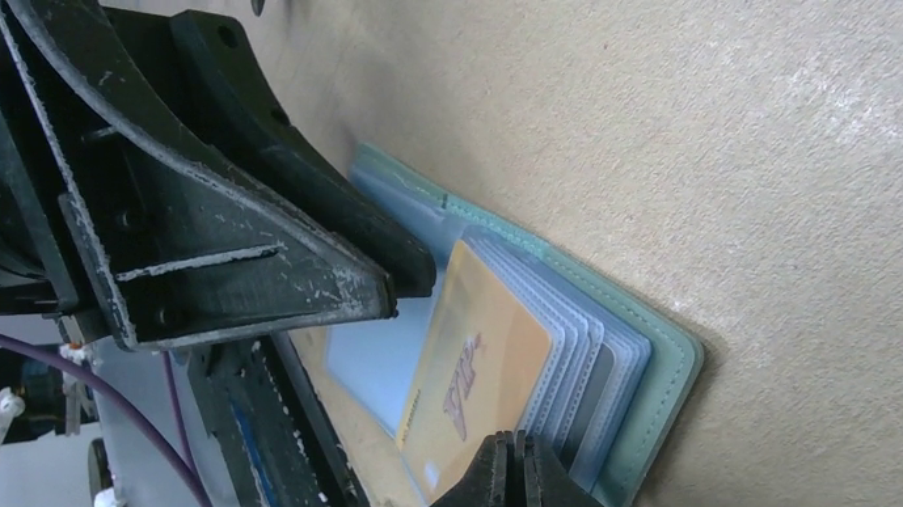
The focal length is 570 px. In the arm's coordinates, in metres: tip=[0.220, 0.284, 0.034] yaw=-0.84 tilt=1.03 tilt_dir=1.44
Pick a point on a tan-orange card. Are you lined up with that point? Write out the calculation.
Tan-orange card: at (485, 347)
Where the gripper would land if it went straight down: (582, 443)
Offset right in the image: about -0.021 m
Offset up in the image: about 0.028 m
Image right, in the arm's axes = (cos(yaw), sin(yaw)) = (cos(-0.84), sin(-0.84)) = (0.667, -0.745)
Image up, in the arm's axes = (-sin(yaw), cos(yaw)) = (0.745, 0.667)
Move = offset right * image right + offset up * image up = -0.021 * (0.667, -0.745) + 0.028 * (0.745, 0.667) = (0.007, 0.034) m
Target = tip + move = (0.220, 0.284) + (0.007, 0.034) = (0.227, 0.318) m
Length of the move = sqrt(0.007^2 + 0.034^2) = 0.035 m
Lined up (within 0.02 m)? 0.035 >= 0.02, so no
